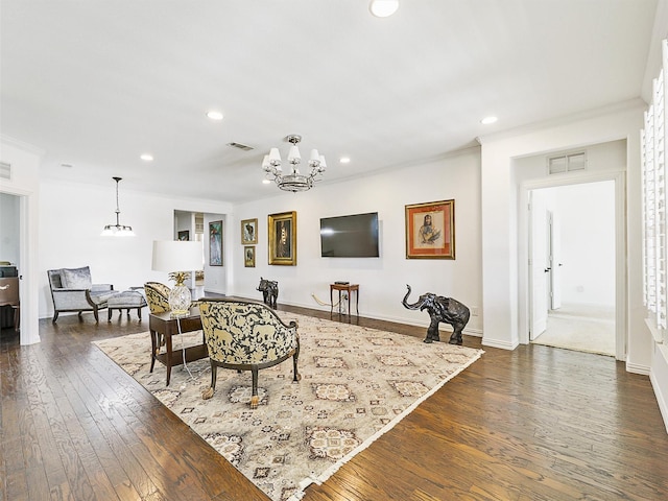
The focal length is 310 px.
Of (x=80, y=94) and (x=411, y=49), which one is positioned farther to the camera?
(x=80, y=94)

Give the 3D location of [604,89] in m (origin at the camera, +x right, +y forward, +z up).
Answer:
(2.50, 2.89, 1.49)

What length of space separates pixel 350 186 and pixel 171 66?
4.11m

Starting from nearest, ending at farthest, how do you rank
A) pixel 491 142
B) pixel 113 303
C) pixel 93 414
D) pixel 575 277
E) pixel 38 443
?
pixel 38 443 < pixel 93 414 < pixel 491 142 < pixel 113 303 < pixel 575 277

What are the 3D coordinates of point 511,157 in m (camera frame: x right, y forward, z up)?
(2.23, 3.92, 1.17)

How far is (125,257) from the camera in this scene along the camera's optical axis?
7117 mm

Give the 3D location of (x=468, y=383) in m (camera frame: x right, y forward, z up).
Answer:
(1.27, 2.96, -1.26)

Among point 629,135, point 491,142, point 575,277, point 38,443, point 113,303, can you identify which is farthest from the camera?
point 575,277

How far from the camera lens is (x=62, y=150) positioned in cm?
438

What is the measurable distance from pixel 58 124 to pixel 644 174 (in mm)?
5947

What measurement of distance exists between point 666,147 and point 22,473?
422 centimetres

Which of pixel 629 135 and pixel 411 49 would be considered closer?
pixel 411 49

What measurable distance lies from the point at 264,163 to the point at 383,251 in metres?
2.83

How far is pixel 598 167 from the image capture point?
11.8ft

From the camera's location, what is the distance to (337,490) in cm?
166

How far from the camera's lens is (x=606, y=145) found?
3531mm

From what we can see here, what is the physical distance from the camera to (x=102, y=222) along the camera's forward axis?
22.2 ft

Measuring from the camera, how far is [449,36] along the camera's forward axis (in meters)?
2.14

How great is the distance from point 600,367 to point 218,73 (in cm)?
467

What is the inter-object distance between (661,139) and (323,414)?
9.81ft

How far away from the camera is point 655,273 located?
2203 mm

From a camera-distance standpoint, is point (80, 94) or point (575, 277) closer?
point (80, 94)

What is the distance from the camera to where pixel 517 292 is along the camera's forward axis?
13.7 ft
